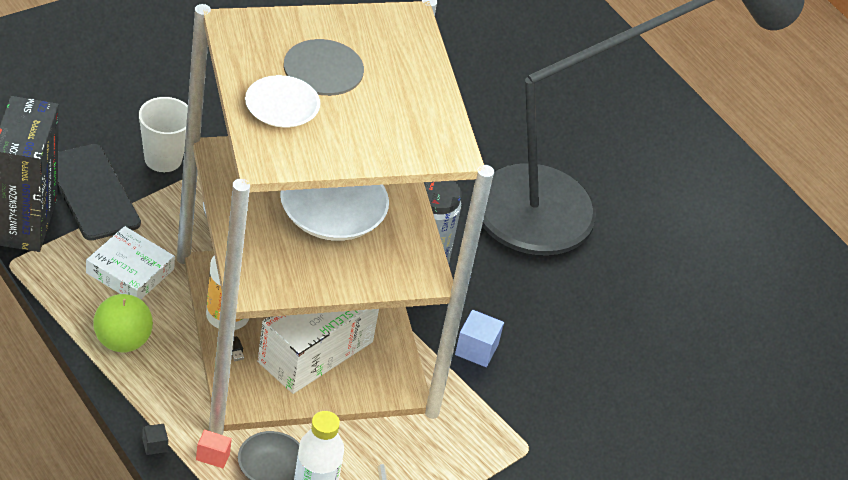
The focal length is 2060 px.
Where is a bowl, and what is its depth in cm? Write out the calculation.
Position in the image: (337, 210)
Endpoints: (289, 216), (386, 211)
Span in the image = sqrt((386 - 289)^2 + (216 - 211)^2) = 97 px
Physical span: about 11.1 cm
Depth = focal length * physical span / span in the image = 2060 * 11.1 / 97 = 235.7 cm
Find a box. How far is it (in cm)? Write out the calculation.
Position in the image: (28, 171)
Endpoints: (27, 249), (29, 99)
Span in the image = sqrt((29 - 27)^2 + (249 - 99)^2) = 150 px
Physical span: about 18.9 cm
Depth = focal length * physical span / span in the image = 2060 * 18.9 / 150 = 259.6 cm
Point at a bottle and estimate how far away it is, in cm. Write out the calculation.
Position in the image: (320, 449)
Endpoints: (300, 443), (343, 450)
Span in the image = sqrt((343 - 300)^2 + (450 - 443)^2) = 44 px
Physical span: about 4.7 cm
Depth = focal length * physical span / span in the image = 2060 * 4.7 / 44 = 220.0 cm
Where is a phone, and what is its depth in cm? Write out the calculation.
Position in the image: (94, 193)
Endpoints: (67, 205), (118, 180)
Span in the image = sqrt((118 - 67)^2 + (205 - 180)^2) = 57 px
Physical span: about 7.7 cm
Depth = focal length * physical span / span in the image = 2060 * 7.7 / 57 = 278.3 cm
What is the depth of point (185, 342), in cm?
249.6
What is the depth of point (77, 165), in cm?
266.5
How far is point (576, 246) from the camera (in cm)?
269.2
